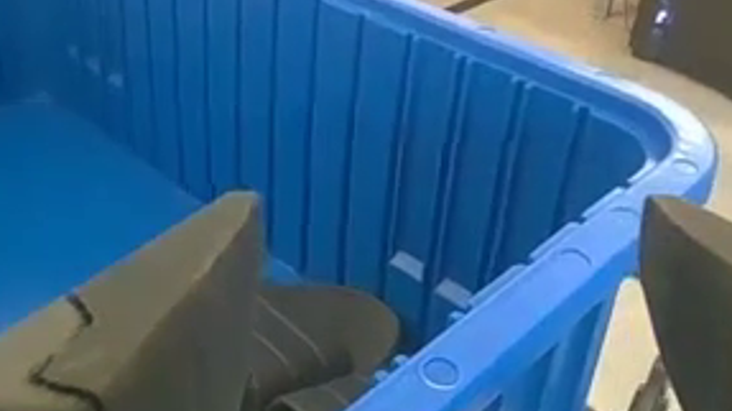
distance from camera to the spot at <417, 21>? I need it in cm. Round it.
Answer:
~39 cm
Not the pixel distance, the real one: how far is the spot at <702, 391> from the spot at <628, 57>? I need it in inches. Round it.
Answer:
~121 in
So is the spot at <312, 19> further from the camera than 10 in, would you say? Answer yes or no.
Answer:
yes
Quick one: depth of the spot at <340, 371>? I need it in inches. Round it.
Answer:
~16 in
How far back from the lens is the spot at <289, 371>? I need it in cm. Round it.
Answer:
~40 cm
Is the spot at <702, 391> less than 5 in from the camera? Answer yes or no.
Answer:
yes
